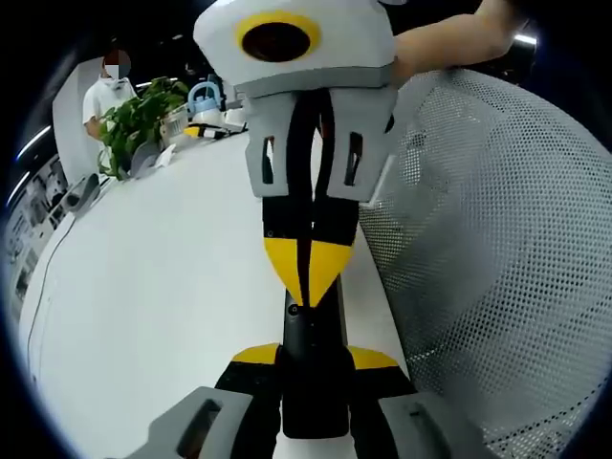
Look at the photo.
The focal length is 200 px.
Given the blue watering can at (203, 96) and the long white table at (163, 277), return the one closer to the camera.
That's the long white table.
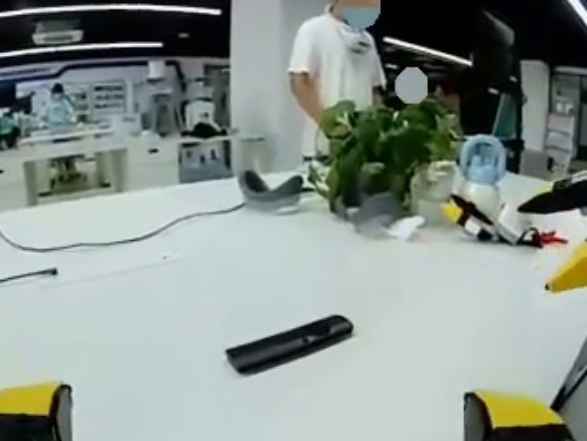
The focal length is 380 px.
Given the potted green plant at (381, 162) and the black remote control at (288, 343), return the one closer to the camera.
That's the black remote control.
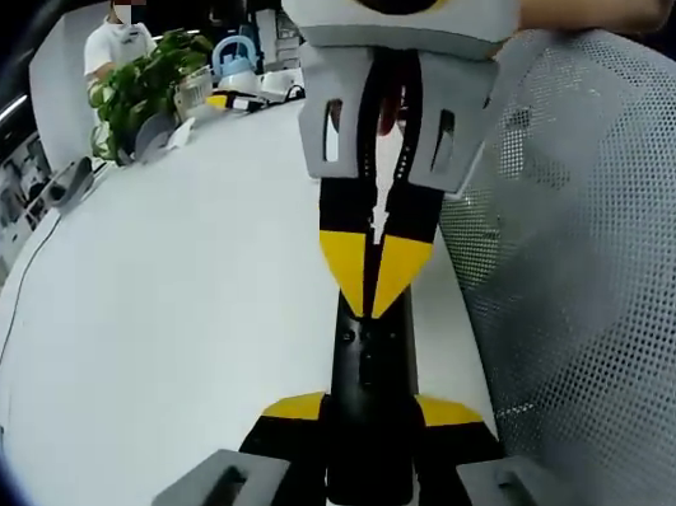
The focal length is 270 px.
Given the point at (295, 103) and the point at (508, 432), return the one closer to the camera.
That's the point at (508, 432).
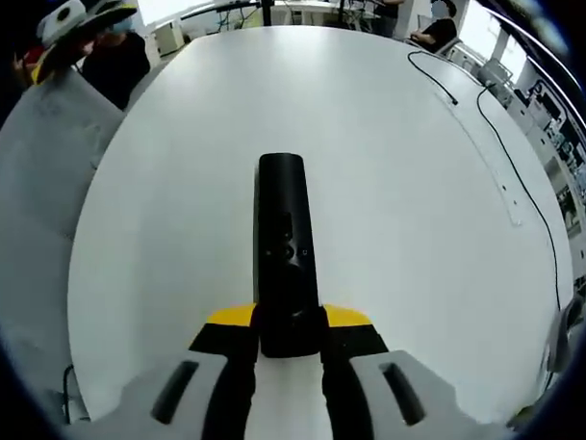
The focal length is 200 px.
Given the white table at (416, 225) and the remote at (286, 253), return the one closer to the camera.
That's the remote.
